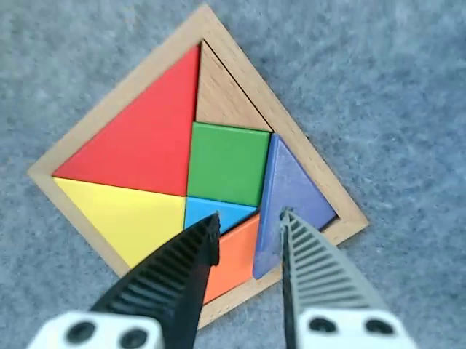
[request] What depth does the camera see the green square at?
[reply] around 15.3 centimeters
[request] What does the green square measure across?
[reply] around 3.5 centimeters
